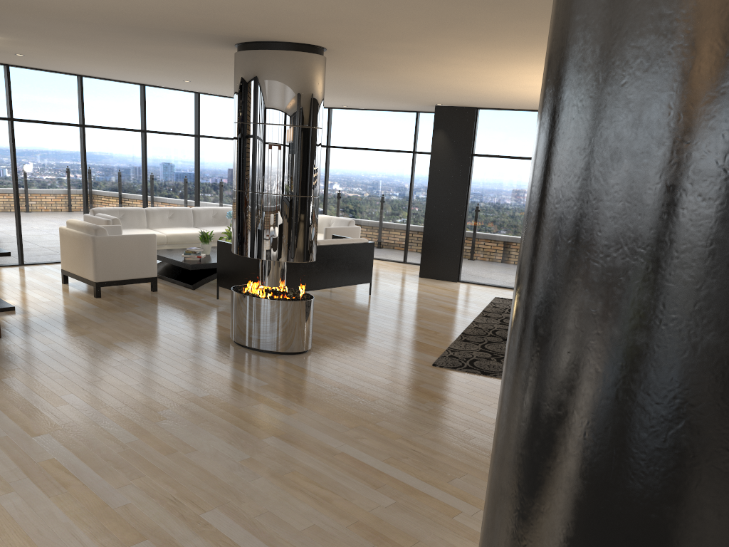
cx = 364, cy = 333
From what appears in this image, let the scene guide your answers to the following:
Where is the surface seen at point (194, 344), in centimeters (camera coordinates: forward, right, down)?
(610, -165, 10)

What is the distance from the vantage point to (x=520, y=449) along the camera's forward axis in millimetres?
1088

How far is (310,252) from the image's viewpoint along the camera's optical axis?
578 cm

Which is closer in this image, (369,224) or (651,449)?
(651,449)

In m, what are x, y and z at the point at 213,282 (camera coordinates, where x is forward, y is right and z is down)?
(8.99, -2.15, -0.73)

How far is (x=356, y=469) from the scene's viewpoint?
12.7 feet

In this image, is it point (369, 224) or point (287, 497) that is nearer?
point (287, 497)

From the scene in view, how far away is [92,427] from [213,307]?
353 centimetres

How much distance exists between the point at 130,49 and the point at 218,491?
4.91 m

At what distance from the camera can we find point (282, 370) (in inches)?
218

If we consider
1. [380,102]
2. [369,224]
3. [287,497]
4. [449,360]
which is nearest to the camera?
[287,497]

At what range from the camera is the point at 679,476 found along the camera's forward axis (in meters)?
0.93

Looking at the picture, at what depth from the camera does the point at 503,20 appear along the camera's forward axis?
3920mm

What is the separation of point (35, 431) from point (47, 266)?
6.05 meters

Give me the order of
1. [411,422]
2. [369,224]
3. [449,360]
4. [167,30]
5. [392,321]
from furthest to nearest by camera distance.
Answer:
[369,224] > [392,321] > [449,360] > [167,30] > [411,422]

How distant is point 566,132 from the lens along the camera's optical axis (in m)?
0.95

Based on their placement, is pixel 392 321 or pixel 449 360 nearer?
pixel 449 360

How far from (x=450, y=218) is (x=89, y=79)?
5854mm

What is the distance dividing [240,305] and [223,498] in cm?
284

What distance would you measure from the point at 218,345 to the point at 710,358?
5569 mm

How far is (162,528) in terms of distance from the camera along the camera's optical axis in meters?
3.14

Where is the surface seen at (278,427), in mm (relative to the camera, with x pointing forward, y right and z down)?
(4383, -603, 655)

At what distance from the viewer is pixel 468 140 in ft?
32.1
